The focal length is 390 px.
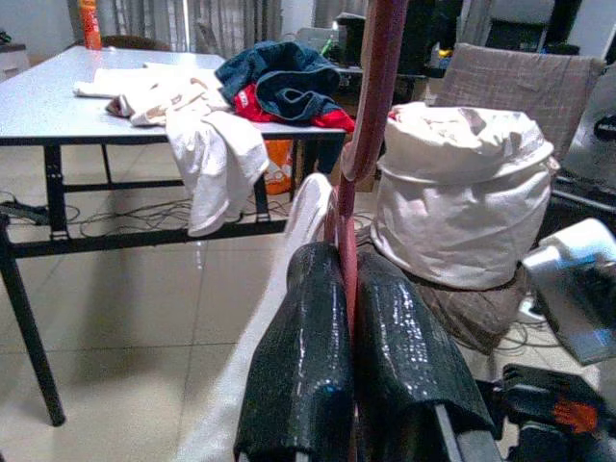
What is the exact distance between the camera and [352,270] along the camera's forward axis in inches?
3.04

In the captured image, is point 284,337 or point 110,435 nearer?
point 284,337

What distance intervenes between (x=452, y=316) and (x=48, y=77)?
46.06 inches

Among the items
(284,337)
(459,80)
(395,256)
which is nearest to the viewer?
(284,337)

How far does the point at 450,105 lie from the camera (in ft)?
3.60

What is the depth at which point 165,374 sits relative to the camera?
1026 mm

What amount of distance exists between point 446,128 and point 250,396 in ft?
3.08

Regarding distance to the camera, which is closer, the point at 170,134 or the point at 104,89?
the point at 170,134

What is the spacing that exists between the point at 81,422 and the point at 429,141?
0.99 m

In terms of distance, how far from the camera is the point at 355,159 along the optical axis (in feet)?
0.24

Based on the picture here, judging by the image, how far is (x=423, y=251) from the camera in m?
0.81

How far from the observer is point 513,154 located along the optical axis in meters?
0.74

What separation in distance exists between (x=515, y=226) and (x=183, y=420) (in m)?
0.86

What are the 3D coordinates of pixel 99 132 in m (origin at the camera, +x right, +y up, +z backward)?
(-0.356, 0.162, -0.654)

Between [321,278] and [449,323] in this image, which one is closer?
[321,278]

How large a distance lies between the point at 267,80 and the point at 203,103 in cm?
13.4

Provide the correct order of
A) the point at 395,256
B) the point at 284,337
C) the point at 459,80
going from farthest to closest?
the point at 459,80, the point at 395,256, the point at 284,337

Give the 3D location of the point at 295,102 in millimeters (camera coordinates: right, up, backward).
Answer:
(-30, 248, -766)

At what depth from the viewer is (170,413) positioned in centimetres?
93.3

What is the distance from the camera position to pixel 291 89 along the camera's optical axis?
0.78m

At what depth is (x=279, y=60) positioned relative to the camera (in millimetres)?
811

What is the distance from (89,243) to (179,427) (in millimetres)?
475

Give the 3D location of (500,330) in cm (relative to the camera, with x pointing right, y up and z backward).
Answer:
(38.0, -20.4, -78.0)
